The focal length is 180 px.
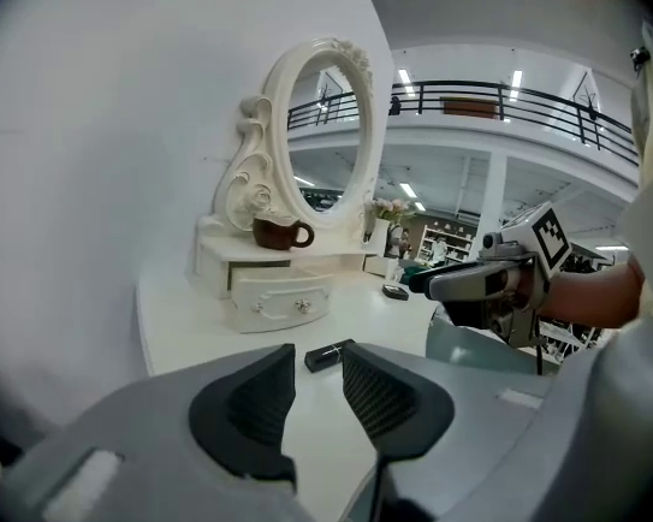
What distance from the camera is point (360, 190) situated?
75.3 centimetres

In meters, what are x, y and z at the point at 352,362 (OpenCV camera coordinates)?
(0.016, 0.059, 0.098)

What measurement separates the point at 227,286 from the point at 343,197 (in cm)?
60.2

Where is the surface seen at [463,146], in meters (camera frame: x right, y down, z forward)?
(1.934, -1.579, 1.949)

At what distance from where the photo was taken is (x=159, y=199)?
0.255m

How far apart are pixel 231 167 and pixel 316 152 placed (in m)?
4.061

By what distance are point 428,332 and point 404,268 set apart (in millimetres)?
379

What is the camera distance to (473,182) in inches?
118.52

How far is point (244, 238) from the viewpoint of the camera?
0.386 meters

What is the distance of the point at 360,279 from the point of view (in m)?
0.623

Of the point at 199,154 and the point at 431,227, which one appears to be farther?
the point at 431,227

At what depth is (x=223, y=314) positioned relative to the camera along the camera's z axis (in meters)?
0.256

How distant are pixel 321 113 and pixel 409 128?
2.397 metres

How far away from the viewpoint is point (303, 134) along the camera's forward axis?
3705mm

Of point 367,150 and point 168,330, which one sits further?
point 367,150

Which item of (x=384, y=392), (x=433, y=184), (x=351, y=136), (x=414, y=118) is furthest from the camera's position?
(x=433, y=184)

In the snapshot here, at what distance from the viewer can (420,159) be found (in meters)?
2.999

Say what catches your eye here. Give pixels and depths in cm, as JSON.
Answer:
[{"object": "lipstick", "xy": [327, 356], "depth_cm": 20.3}]
